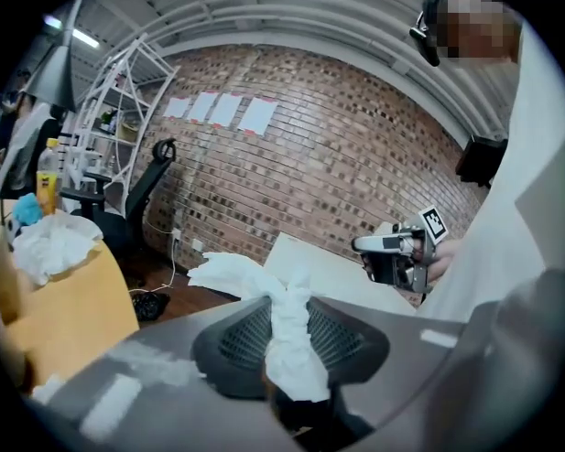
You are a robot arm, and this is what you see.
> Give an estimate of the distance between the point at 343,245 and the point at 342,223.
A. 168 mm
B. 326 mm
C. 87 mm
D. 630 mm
A.
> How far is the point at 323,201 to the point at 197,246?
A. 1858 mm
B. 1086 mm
B.
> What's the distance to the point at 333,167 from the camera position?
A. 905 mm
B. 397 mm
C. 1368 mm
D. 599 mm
A.
